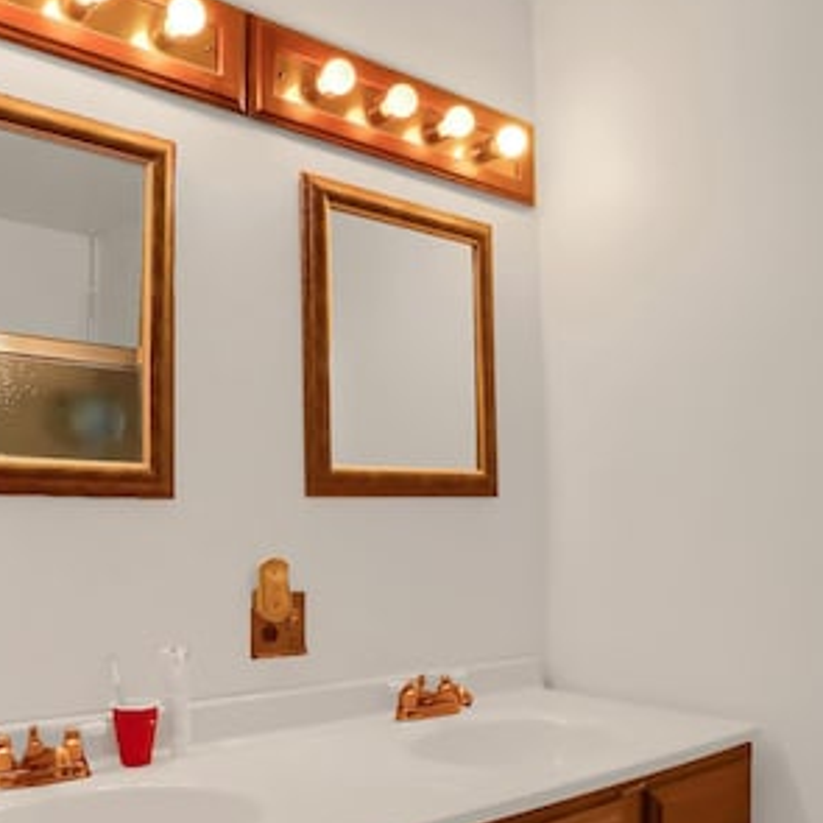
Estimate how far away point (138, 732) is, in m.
1.521
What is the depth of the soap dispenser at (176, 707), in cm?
160.1
